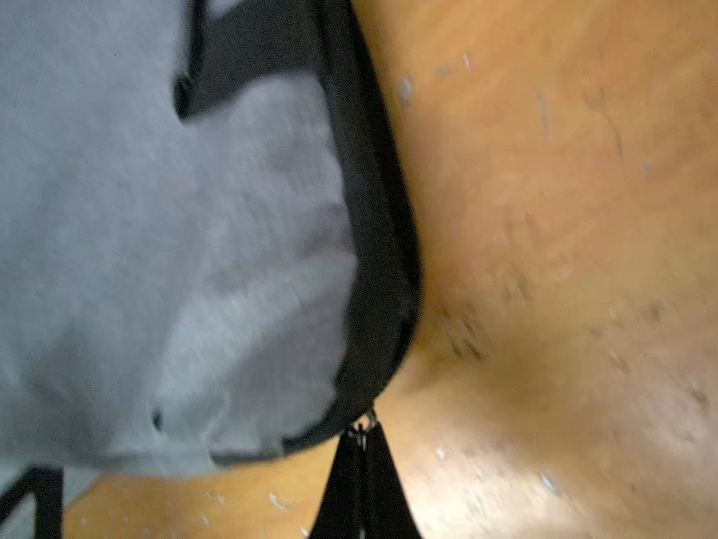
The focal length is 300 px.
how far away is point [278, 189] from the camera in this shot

approx. 0.106 meters

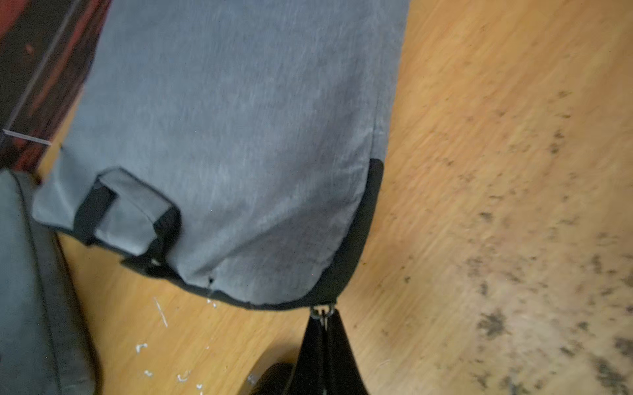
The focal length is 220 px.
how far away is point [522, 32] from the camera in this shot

approx. 0.138 meters

